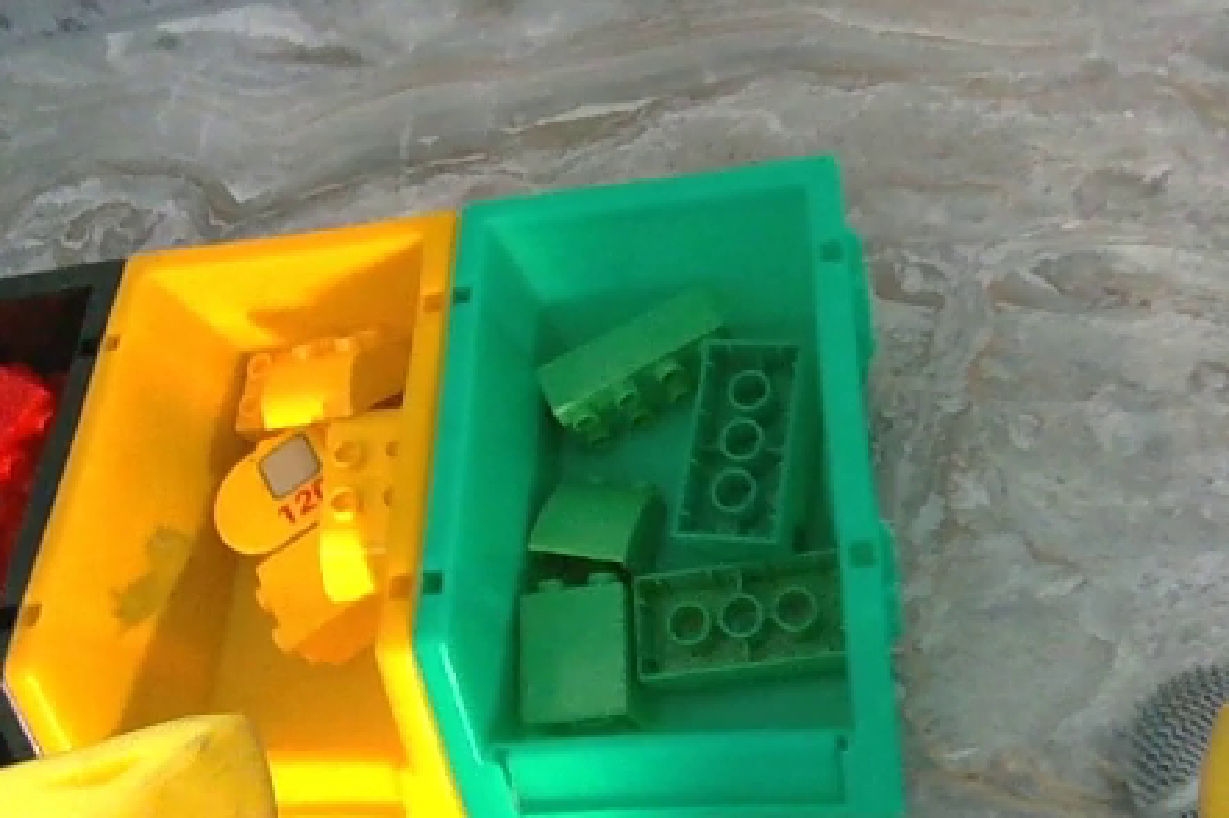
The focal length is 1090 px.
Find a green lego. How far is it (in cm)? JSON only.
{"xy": [607, 385], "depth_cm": 35.4}
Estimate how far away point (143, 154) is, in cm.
50.5
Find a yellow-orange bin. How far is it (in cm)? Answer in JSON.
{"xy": [145, 630], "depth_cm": 33.9}
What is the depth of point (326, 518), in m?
0.329
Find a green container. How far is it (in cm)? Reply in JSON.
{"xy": [560, 268], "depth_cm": 35.5}
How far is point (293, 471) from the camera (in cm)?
36.2
